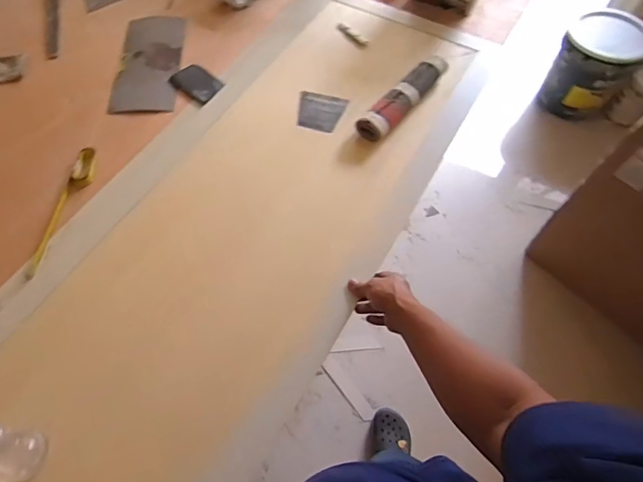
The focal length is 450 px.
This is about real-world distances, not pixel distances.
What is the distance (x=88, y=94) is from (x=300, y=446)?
1112 mm

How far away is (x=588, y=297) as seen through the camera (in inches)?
62.29

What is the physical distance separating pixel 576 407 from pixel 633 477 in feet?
0.574

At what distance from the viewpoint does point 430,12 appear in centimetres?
114.6

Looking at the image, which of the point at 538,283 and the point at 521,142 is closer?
the point at 538,283

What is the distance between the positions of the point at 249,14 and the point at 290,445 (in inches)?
47.16

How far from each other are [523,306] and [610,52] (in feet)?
3.208

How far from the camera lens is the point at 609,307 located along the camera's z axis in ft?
5.122

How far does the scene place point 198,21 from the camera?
106.3cm

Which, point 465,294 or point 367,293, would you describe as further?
point 465,294

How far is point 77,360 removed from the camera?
65.1 centimetres

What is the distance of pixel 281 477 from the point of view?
1.314 metres

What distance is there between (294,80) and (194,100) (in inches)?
8.76

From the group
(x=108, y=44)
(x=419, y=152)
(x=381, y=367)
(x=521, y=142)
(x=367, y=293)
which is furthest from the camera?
(x=521, y=142)

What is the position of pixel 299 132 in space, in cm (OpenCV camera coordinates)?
(-4.4, -21.6, 88.5)

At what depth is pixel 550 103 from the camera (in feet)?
6.572

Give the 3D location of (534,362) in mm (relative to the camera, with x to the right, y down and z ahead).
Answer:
(798, 457, 1786)

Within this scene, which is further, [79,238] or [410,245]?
[410,245]

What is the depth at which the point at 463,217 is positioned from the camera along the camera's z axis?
5.741 feet

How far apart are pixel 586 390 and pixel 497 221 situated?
679 millimetres

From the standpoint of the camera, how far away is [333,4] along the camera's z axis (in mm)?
1094

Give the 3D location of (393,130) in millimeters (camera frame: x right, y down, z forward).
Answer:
(138, -216, 884)

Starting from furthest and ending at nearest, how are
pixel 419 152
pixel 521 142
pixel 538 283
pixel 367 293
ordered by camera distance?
pixel 521 142
pixel 538 283
pixel 419 152
pixel 367 293
